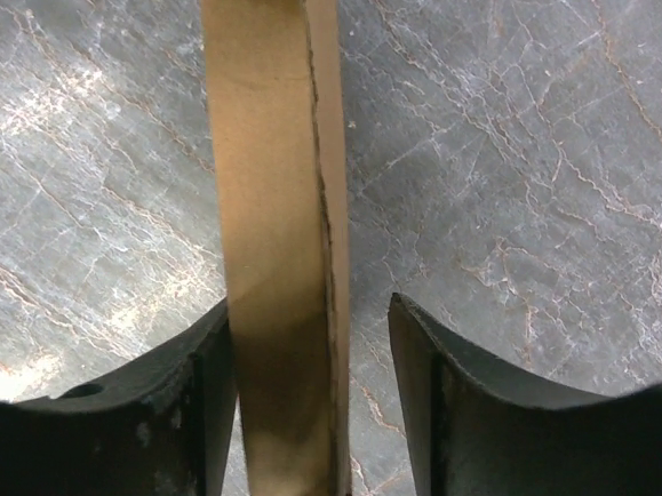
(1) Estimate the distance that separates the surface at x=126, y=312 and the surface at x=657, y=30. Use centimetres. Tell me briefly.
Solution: Looks like 25.2 centimeters.
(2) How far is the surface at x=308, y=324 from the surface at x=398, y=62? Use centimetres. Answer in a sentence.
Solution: It's about 12.0 centimeters.
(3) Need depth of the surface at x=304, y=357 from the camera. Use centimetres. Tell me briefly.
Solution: 10.9 centimeters or so.
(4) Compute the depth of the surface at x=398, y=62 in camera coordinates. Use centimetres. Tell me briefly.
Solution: Approximately 17.6 centimeters.
